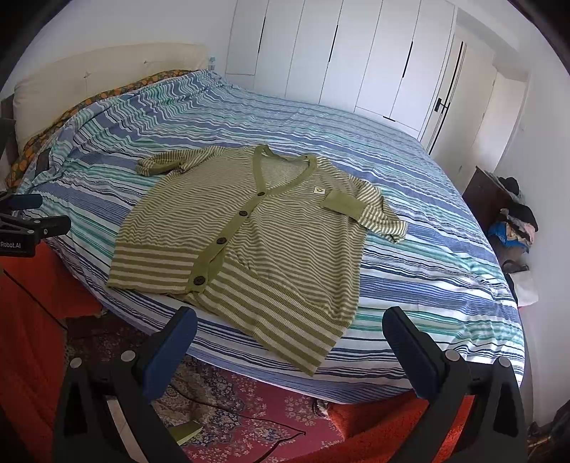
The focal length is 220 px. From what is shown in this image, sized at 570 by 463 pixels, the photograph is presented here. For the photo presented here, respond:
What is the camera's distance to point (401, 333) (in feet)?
0.296

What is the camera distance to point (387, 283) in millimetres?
318

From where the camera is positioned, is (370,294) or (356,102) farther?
(356,102)

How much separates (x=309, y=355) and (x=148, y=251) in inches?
10.62

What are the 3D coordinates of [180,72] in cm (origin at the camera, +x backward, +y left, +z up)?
(-99.8, 71.9, 114.2)

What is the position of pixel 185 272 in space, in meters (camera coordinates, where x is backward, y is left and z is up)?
(-0.274, 0.138, -0.039)

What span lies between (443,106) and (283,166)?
270.7 cm

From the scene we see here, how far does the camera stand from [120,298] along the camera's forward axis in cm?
25.0

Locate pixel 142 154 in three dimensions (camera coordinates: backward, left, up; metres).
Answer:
(-0.530, 0.449, 0.277)

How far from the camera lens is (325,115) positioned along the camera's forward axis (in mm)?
1181

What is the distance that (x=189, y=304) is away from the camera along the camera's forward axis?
245 mm

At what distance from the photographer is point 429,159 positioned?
1015mm

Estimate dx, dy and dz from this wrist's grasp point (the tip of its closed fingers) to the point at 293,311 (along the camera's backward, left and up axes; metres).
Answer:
(-0.122, -0.005, -0.044)

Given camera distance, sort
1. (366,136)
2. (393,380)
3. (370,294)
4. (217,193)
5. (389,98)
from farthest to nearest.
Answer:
(389,98) > (366,136) > (217,193) > (370,294) > (393,380)

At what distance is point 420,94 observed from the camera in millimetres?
1620

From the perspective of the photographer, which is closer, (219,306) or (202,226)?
(219,306)

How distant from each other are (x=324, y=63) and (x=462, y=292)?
2.404 metres

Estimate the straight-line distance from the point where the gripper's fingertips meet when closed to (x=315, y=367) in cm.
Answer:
13.2

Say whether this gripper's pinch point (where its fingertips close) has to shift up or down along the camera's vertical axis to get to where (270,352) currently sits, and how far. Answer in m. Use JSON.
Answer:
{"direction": "down", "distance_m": 0.087}

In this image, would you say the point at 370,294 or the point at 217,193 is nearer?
the point at 370,294

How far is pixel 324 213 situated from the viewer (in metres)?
0.424

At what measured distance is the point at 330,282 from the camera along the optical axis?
30.3cm

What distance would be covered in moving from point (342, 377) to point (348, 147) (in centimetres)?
78.5

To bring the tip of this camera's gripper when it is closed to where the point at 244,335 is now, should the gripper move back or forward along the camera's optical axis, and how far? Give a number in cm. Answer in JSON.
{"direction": "forward", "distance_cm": 10.4}

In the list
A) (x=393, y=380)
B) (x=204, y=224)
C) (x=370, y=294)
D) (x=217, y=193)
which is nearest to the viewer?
(x=393, y=380)

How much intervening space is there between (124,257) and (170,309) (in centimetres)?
12.7

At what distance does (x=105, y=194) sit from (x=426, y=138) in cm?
305.0
